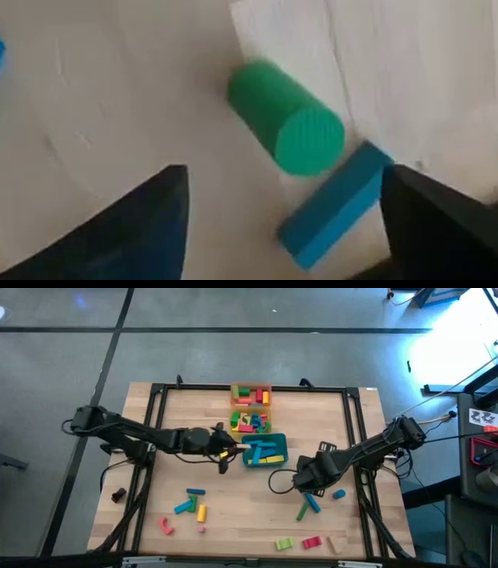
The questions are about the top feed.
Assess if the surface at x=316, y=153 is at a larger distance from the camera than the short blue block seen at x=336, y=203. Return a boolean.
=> False
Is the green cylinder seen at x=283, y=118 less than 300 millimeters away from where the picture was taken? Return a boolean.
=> True
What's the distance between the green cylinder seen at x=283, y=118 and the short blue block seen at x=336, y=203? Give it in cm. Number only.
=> 9
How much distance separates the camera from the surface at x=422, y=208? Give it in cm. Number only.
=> 9
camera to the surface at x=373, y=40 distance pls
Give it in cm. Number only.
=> 25
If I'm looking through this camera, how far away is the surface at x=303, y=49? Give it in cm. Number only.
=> 24
